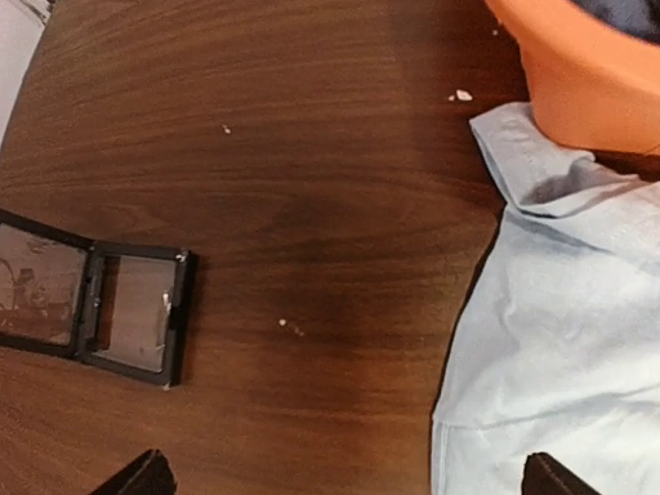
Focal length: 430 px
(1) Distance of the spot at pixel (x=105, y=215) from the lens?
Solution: 0.240 m
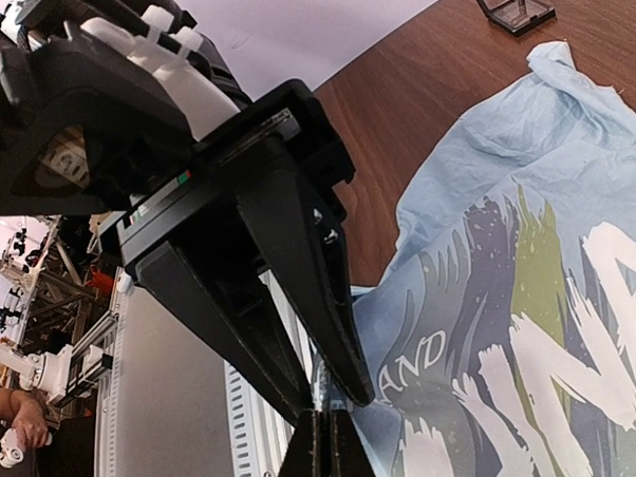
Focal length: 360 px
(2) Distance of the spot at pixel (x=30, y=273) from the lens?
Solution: 2.631 m
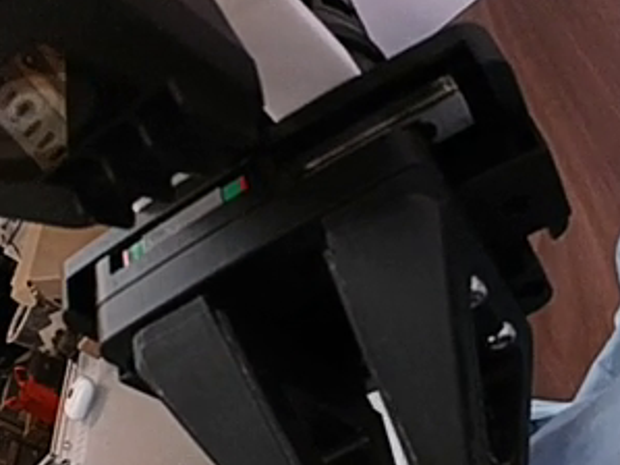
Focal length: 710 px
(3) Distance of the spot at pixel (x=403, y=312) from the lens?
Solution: 0.105 m
